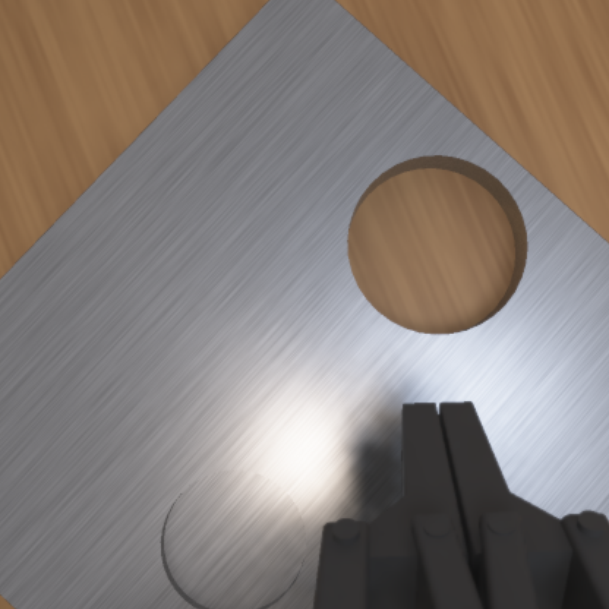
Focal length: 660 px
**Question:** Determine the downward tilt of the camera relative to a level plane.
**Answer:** 85°

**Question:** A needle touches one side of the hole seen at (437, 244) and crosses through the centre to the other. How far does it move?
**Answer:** 5.1 cm

